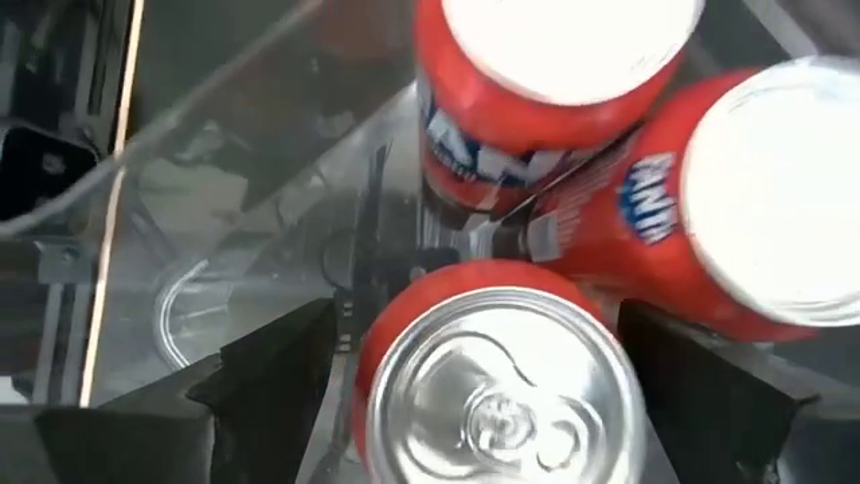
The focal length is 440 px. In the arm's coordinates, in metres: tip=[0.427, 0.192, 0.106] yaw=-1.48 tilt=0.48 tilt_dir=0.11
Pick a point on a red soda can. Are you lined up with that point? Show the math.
Red soda can: pixel (544, 73)
Going straight down, the gripper lands at: (477, 317)
Gap right in the image ≈ 0.011 m
Gap up in the image ≈ 0.047 m
Image right, in the arm's axes = (cos(yaw), sin(yaw)) = (cos(-1.48), sin(-1.48)) = (0.091, -0.996)
Image up, in the arm's axes = (-sin(yaw), cos(yaw)) = (0.996, 0.091)
Move = gap right × image right + gap up × image up = 0.011 × (0.091, -0.996) + 0.047 × (0.996, 0.091) = (0.048, -0.007) m
Goal = tip + move = (0.427, 0.192) + (0.048, -0.007) = (0.475, 0.185) m
Length of the move = √(0.048² + (-0.007)²) = 0.049 m
Lined up (within 0.02 m)? 0.049 ≥ 0.02, so no
